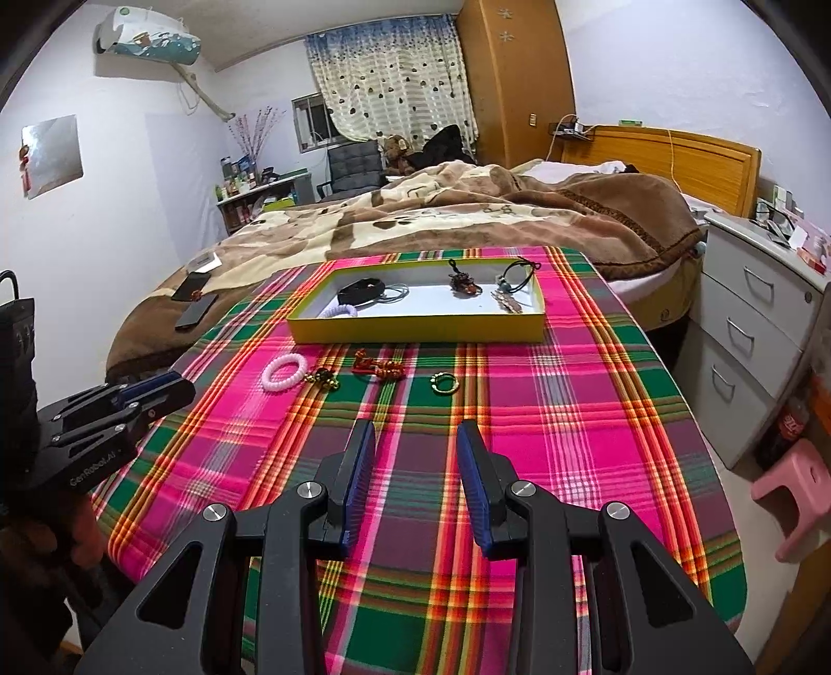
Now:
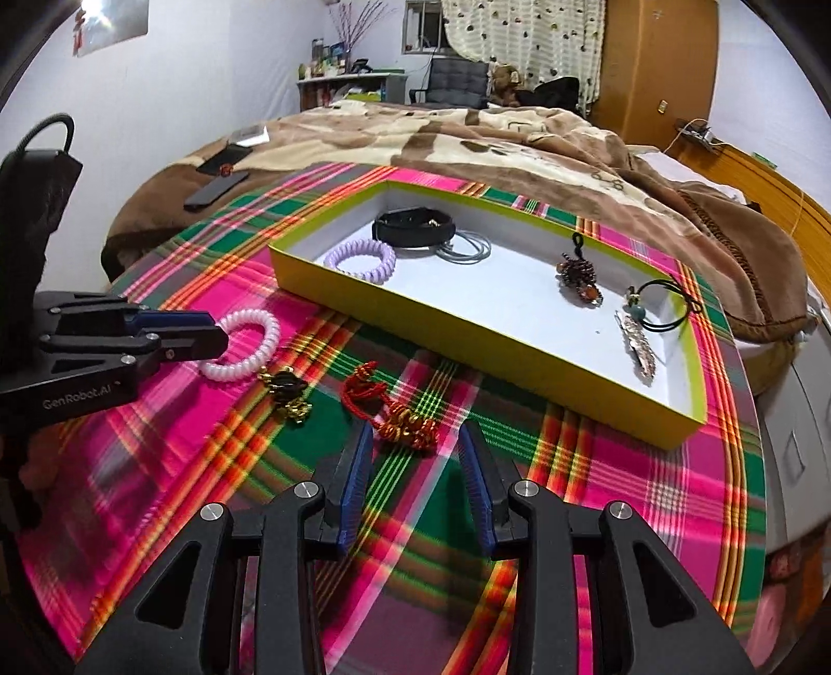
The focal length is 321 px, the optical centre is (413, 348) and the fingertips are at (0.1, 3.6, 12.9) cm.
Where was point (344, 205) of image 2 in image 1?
[313, 293]
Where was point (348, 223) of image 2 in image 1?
[320, 302]
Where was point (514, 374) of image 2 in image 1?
[435, 338]
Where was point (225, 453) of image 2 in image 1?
[296, 421]
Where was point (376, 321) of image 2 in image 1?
[357, 339]
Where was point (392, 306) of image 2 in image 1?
[365, 327]
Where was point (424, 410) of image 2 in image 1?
[395, 362]
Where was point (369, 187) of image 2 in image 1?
[324, 278]
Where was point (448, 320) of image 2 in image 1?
[396, 321]
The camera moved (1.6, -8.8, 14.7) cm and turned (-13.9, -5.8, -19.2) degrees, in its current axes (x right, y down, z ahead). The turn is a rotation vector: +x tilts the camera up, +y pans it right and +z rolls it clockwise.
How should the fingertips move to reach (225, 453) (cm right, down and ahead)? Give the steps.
Same point in image 1: (296, 421)
Lens distortion: too large to triangulate
Estimated depth ≈ 12.9 cm
Right of the camera ≈ -9.1 cm
Down from the camera ≈ 5.0 cm
Offset = (right, down, depth) − fingertips = (-9.1, 5.0, 12.9) − (0.1, 3.6, 12.9) = (-9.2, 1.4, 0.0) cm
Would closing now pinch that exact spot? no
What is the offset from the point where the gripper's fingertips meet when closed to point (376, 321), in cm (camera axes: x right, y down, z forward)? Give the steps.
Same point in image 1: (357, 339)
Lens distortion: small
With the camera's turn undone = (357, 339) rotated by (13.9, 5.8, 19.2) degrees = (407, 248)
Disparity in y = 248 − 321 = -73 px
Pixels from centre = 248 − 348 = -100 px
Depth = (focal length × move down − pixels from centre × move ahead) ÷ disparity = (321 × (-8.8) − (-100) × 14.7) ÷ (-73) = (-2824.8 − (-1470)) ÷ (-73) = -1354.8 ÷ (-73) = 18.6 cm
Right of the camera = (x − centre x) × depth ÷ focal length = (376 − 413) × 18.6 ÷ 321 = -2.1 cm
Down from the camera = (y − centre y) × depth ÷ focal length = (321 − 348) × 18.6 ÷ 321 = -1.6 cm
Offset = (right, down, depth) − fingertips = (-2.1, -1.6, 18.6) − (0.1, 3.6, 12.9) = (-2.2, -5.2, 5.7) cm
Would closing now pinch that exact spot? no
